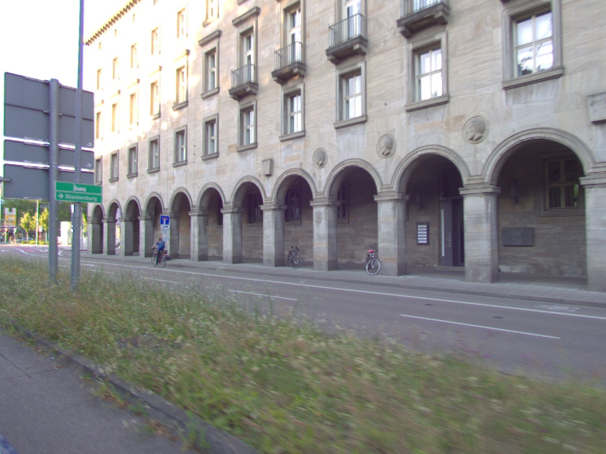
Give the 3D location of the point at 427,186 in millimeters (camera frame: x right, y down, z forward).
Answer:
(5800, -1830, 19191)

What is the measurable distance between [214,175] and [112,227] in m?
16.8

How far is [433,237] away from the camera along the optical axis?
62.1 feet

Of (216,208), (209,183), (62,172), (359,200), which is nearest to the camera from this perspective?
(62,172)

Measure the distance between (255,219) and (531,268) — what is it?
17718 mm

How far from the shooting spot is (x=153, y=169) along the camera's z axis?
100 feet

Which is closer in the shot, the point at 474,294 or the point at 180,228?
the point at 474,294

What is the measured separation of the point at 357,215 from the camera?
2199 cm

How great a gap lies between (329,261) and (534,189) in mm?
8875

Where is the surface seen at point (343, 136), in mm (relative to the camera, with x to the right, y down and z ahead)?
(1819, -3877, 18249)

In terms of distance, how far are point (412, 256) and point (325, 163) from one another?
5905 millimetres

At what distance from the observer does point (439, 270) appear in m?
18.2

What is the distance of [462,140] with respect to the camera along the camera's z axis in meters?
14.5

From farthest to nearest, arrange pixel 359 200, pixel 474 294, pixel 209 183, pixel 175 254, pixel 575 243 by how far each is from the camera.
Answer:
1. pixel 175 254
2. pixel 209 183
3. pixel 359 200
4. pixel 575 243
5. pixel 474 294

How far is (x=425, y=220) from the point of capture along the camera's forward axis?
19.2 meters

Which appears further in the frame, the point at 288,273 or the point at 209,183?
the point at 209,183

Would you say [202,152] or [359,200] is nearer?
[359,200]

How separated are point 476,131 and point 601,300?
645cm

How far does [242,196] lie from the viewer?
24241 mm

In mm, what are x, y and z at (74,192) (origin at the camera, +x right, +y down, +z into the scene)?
(-4993, -744, 9198)

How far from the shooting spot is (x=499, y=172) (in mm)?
14169

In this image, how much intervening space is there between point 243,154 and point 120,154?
55.0 ft

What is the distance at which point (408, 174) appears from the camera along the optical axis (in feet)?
54.5
